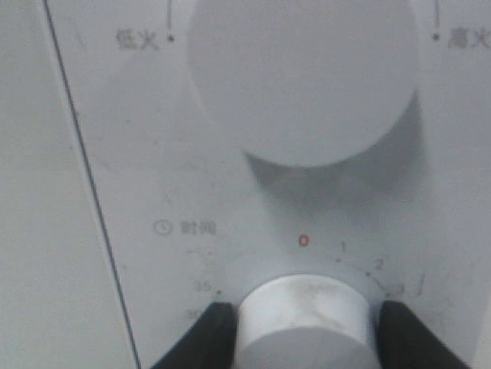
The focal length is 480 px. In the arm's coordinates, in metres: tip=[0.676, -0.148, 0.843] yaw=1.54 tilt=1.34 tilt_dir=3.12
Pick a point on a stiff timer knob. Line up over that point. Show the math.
Stiff timer knob: at (299, 351)
Where the gripper would land: (302, 336)
Gap right in the picture ≈ -0.001 m
Gap up in the picture ≈ -0.011 m
Picture right, in the arm's axes = (cos(yaw), sin(yaw)) = (cos(1.54), sin(1.54)) = (0.031, 1.000)
Picture up, in the arm's axes = (-sin(yaw), cos(yaw)) = (-1.000, 0.031)
Move = gap right × picture right + gap up × picture up = -0.001 × (0.031, 1.000) + (-0.011) × (-1.000, 0.031) = (0.011, -0.001) m
Goal = tip + move = (0.676, -0.148) + (0.011, -0.001) = (0.687, -0.149) m
Distance to move = √(0.011² + (-0.001)²) = 0.011 m
Lined up already (within 0.02 m)? 0.011 < 0.02, so yes
